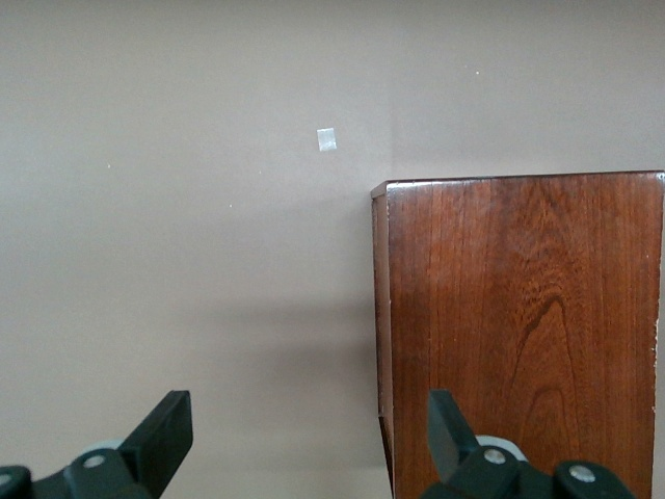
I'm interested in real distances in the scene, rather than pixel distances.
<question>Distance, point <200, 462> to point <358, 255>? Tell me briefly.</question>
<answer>Looks like 39.7cm.</answer>
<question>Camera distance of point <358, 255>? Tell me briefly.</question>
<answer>The camera is 57.7cm from point <358, 255>.</answer>
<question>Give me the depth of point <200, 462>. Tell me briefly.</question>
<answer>It's roughly 60.9cm from the lens.</answer>
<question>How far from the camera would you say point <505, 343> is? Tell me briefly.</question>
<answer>Around 37.6cm.</answer>
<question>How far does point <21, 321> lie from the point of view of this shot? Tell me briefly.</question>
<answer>58.4cm from the camera.</answer>
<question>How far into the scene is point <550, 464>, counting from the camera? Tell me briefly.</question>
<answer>It's about 38.8cm away.</answer>
